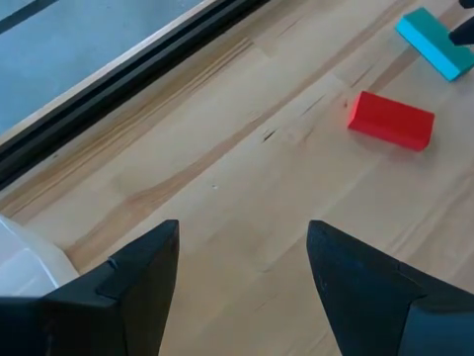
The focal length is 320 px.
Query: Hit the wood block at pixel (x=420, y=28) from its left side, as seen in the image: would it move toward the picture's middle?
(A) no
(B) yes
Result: (A)
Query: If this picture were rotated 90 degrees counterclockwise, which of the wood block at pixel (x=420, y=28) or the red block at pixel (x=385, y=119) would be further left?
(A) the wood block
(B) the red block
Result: (A)
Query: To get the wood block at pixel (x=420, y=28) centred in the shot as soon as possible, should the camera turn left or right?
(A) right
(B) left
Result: (A)
